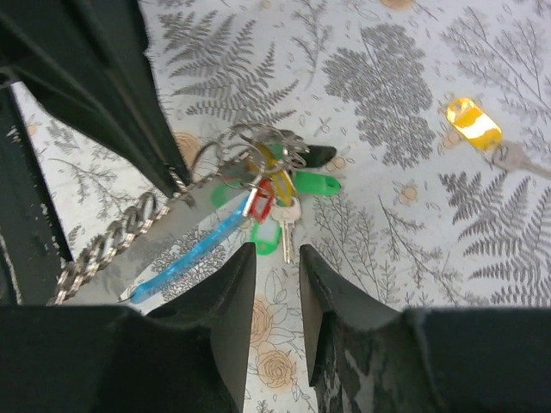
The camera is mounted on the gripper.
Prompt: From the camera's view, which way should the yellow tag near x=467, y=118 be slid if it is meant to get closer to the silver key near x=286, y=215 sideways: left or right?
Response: left

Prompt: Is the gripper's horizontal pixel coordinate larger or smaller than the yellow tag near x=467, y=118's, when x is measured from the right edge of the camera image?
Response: larger

